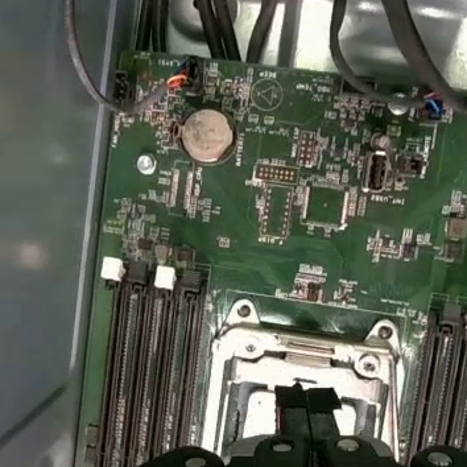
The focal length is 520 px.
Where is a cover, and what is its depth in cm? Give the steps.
Position in the image: (301, 346)
Edges: (210, 375), (402, 388)
Span in the image = √((402 - 210)² + (388 - 375)²) = 192 px
True span ≈ 7.6 cm
Depth = focal length · true span / span in the image = 520 · 7.6 / 192 = 20.6 cm
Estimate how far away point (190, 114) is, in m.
0.205
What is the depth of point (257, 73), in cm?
20.3
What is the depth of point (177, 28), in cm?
22.0
